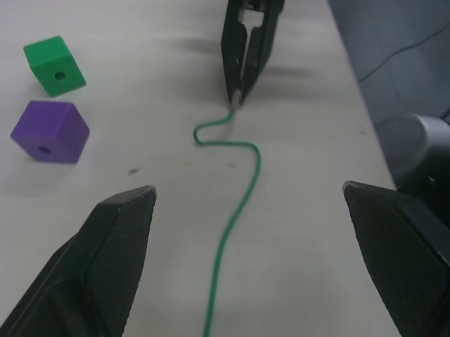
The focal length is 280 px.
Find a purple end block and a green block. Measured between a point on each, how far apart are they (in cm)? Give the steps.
Purple end block: pixel (50, 130), depth ≈ 16.2 cm
Green block: pixel (53, 66), depth ≈ 20.0 cm
Difference across the image ≈ 5.7 cm
Depth difference = 20.0 − 16.2 = 3.8 cm
Total distance = √(difference across the image² + depth difference²) = √(5.7² + 3.8²) = 6.9 cm
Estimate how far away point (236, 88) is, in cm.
19.9
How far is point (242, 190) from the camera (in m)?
0.172
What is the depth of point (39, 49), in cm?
20.2
